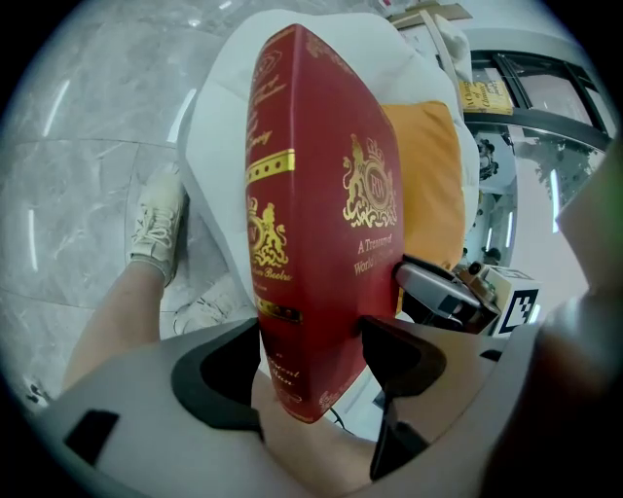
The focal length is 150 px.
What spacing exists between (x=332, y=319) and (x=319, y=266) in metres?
0.03

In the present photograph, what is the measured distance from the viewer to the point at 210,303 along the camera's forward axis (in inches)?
13.76

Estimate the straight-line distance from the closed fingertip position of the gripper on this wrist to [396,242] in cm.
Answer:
8.8

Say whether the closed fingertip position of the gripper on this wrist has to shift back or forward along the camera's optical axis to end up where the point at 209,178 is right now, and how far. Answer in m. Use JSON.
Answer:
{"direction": "forward", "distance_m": 0.051}

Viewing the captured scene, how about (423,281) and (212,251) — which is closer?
(423,281)

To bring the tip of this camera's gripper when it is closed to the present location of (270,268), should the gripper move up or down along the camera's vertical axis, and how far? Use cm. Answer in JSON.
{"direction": "up", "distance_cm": 4.5}

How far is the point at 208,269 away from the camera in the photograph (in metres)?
0.33

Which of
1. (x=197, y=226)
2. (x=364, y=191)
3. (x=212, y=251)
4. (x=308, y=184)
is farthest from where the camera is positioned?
(x=212, y=251)

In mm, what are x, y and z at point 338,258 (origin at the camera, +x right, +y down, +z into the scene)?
(12, 5, 70)

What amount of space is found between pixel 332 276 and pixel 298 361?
46 millimetres

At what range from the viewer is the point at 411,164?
0.687 feet

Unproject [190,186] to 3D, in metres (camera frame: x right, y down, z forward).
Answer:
(-0.176, -0.090, 0.166)

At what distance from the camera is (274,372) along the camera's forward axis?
7.0 centimetres

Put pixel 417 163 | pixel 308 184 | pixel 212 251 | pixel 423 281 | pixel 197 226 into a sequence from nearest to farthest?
pixel 308 184 → pixel 423 281 → pixel 417 163 → pixel 197 226 → pixel 212 251

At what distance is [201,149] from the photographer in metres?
0.14

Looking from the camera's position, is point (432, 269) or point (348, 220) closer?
point (348, 220)

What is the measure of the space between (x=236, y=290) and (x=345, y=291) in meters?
0.41

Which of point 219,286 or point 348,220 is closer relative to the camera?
point 348,220

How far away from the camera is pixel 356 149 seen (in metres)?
0.08

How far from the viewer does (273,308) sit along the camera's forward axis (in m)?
0.06

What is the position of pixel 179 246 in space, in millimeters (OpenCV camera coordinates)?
(-313, -4, 277)

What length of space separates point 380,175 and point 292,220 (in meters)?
0.08

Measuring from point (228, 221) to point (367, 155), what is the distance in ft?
0.66

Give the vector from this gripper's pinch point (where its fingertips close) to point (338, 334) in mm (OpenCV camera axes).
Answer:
(6, -5, -35)

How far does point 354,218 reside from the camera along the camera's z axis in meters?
0.08

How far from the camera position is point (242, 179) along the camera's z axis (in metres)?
0.18

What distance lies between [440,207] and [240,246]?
396mm
